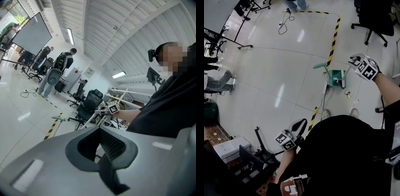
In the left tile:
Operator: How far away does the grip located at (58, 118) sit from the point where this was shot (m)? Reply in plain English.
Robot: The range from the camera to the grip located at (58, 118) is 0.42 m.
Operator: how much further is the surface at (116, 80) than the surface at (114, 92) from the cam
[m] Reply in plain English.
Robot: The depth offset of the surface at (116, 80) relative to the surface at (114, 92) is 0.64 m.
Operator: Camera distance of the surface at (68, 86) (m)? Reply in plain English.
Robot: As far as I can tell, the surface at (68, 86) is 3.21 m from the camera.
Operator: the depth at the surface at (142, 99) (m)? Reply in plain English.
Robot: Looking through the camera, the surface at (142, 99) is about 1.99 m away.
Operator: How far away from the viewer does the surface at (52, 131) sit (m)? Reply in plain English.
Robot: The surface at (52, 131) appears at a camera distance of 0.85 m.
